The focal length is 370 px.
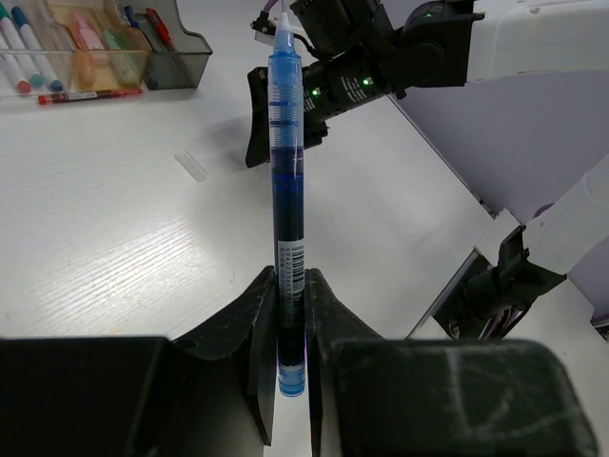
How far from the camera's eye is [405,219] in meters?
0.611

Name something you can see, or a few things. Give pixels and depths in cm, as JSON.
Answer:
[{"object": "table", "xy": [105, 238], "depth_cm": 36.7}, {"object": "blue pen", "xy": [287, 162], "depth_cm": 10.4}]

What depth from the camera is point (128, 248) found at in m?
0.374

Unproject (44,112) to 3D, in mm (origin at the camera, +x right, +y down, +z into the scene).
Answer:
(-284, -131, 398)

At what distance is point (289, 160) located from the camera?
10.4 centimetres

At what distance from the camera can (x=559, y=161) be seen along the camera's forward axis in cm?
68.8

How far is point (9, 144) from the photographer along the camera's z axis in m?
0.364

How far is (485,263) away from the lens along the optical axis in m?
0.655

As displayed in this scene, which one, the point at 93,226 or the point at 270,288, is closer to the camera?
the point at 270,288

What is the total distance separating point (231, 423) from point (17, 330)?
1.069 feet

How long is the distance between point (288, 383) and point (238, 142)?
435mm

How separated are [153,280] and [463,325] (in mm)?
434

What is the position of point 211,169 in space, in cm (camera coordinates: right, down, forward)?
(-12.0, -8.0, 46.9)

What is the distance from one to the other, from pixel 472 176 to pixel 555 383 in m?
0.852

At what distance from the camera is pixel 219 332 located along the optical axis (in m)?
0.082

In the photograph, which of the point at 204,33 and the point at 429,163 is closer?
the point at 204,33

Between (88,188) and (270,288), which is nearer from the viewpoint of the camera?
(270,288)

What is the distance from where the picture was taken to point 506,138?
729 millimetres
